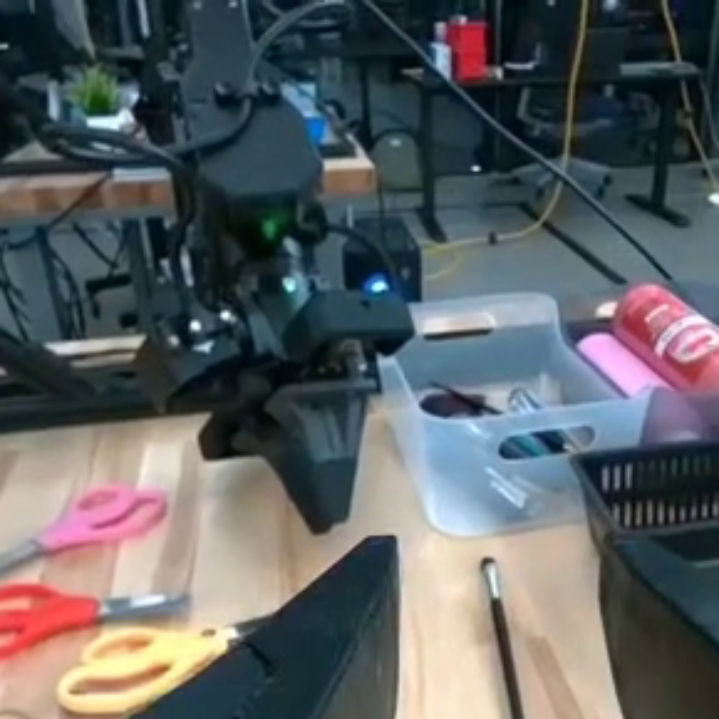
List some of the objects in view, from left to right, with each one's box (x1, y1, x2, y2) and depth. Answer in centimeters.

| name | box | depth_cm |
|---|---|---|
| yellow scissors | [57, 617, 268, 717] | 37.8 |
| clear plastic bin | [379, 293, 650, 538] | 45.8 |
| office chair | [511, 27, 630, 201] | 456.8 |
| pink cylinder | [578, 332, 702, 441] | 47.7 |

